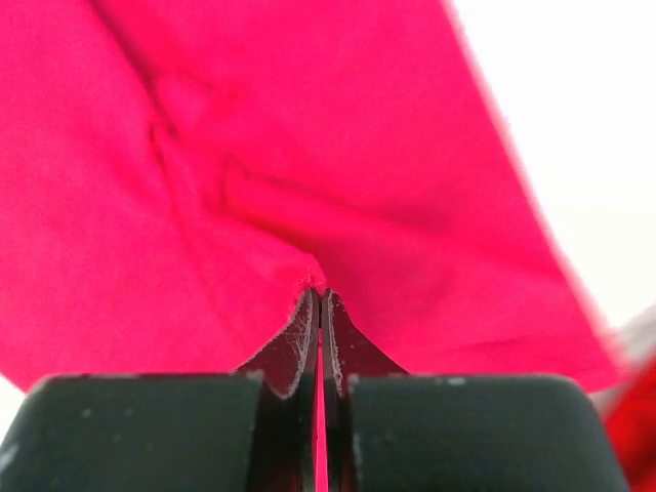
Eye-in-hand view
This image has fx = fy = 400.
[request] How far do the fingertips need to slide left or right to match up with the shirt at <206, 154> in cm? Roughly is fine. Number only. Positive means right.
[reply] -5
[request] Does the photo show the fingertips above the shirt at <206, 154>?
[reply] no
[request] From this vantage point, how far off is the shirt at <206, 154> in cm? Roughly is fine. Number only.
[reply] 17
